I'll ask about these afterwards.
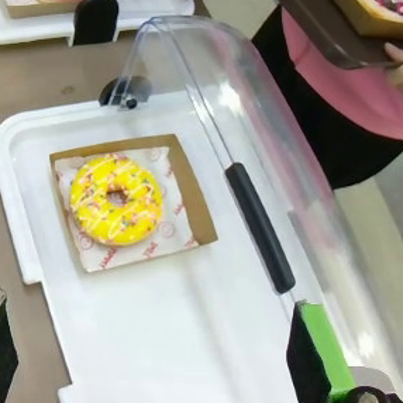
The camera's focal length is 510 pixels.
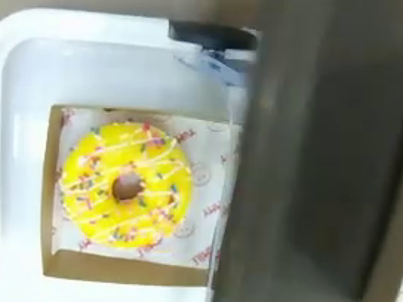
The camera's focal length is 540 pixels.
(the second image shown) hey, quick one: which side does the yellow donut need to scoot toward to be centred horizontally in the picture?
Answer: right
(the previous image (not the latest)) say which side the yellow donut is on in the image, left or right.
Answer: left
